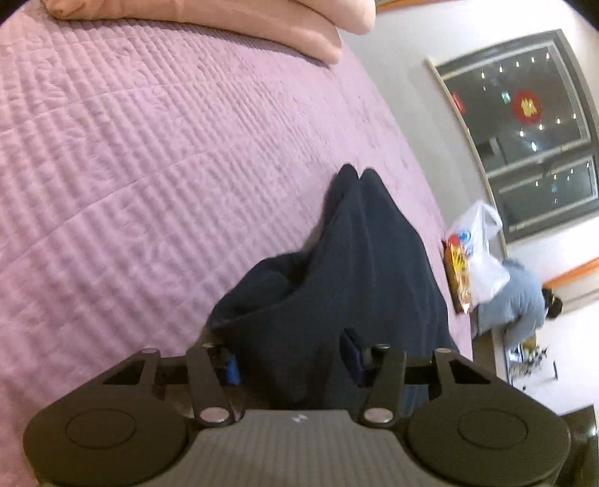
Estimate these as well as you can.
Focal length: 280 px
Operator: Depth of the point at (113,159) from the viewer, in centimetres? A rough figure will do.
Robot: 11 centimetres
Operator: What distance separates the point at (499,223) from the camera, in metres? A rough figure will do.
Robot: 1.00 metres
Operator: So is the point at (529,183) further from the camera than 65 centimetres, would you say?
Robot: Yes
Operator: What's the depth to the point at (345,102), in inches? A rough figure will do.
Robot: 19 inches
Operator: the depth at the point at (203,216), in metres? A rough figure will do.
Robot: 0.15 metres
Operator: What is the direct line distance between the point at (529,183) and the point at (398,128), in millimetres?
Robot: 1393 millimetres
